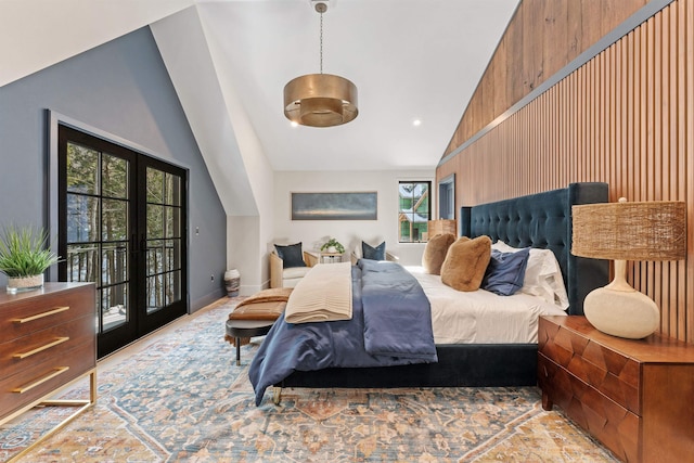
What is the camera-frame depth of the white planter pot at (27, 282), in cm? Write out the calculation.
Opposite edges: (6, 286), (44, 282)
Physical span across the line of sight: about 20.0 cm
Span in pixels = sqrt((44 - 6)^2 + (286 - 282)^2) = 38 px
Focal length: about 310 px
Distance from the camera = focal length * physical span / span in pixels = 310 * 20.0 / 38 = 163.2 cm
